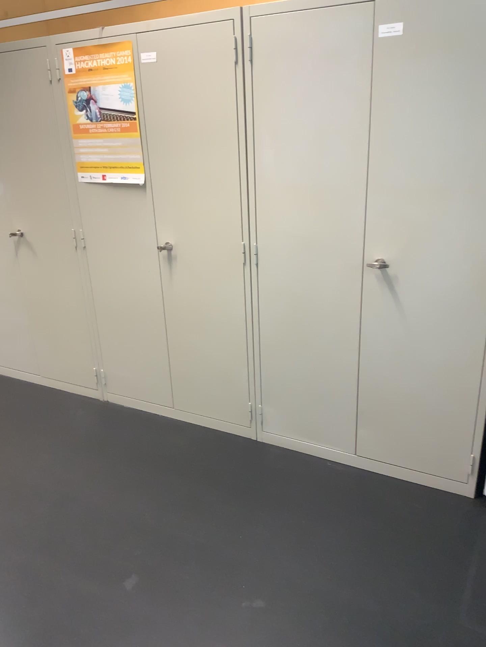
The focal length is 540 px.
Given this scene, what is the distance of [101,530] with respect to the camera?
2102 millimetres

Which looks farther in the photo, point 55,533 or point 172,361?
point 172,361

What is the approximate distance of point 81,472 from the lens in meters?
2.46

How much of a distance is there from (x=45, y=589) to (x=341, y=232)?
1680mm

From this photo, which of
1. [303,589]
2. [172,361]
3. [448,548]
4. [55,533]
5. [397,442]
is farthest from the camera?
[172,361]

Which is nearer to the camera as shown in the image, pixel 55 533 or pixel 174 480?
pixel 55 533

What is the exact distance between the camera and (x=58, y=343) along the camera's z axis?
125 inches

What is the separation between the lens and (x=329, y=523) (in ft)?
6.90

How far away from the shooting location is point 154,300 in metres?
2.70

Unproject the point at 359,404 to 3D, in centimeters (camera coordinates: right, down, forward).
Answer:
(51, 38, 234)

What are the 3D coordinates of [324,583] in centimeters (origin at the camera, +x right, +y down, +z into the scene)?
(28, 91, 182)

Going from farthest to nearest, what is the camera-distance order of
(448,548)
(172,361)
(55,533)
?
(172,361) > (55,533) > (448,548)

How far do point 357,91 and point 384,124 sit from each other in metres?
0.16

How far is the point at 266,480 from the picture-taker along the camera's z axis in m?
2.37

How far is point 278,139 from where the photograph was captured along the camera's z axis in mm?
2121

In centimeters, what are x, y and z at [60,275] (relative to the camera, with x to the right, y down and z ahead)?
(-100, -23, 297)

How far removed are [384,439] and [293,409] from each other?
1.41 feet

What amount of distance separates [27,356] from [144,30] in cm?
202

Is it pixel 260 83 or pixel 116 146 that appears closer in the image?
pixel 260 83

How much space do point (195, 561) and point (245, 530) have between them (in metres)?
0.24

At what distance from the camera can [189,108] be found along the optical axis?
2266 mm

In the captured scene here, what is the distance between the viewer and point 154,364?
2.85 m

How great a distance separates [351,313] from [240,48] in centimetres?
113
